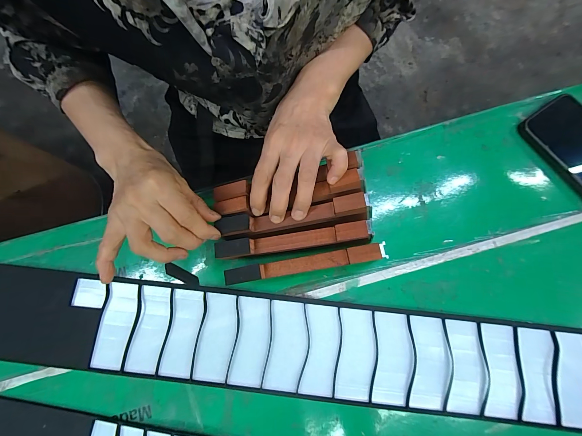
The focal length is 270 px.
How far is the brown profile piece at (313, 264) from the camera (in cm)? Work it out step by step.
Opposite edges: (224, 278), (383, 250)
Real size ≈ 15.0 cm
Apparent size = √((383 - 224)² + (278 - 250)²) = 161 px
Distance from the camera = focal length × real size / apparent size = 270 × 15.0 / 161 = 25.2 cm
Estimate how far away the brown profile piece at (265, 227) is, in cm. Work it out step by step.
Opposite edges: (218, 230), (367, 205)
Real size ≈ 14.7 cm
Apparent size = √((367 - 218)² + (230 - 205)²) = 151 px
Distance from the camera = focal length × real size / apparent size = 270 × 14.7 / 151 = 26.3 cm
